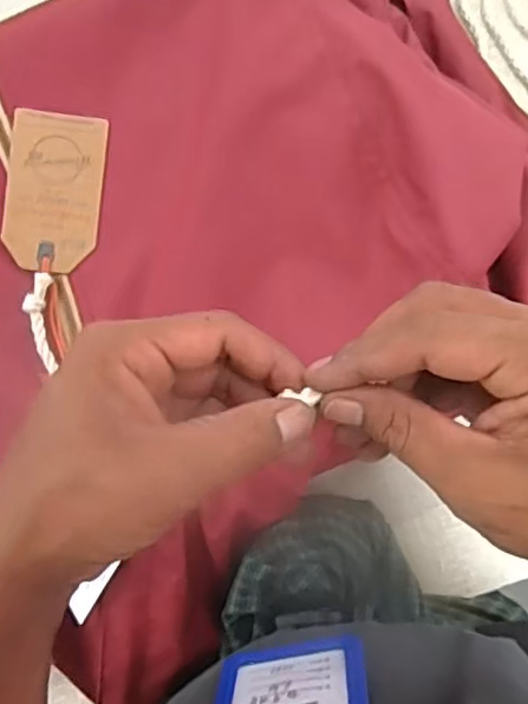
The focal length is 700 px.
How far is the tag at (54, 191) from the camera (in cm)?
43.7
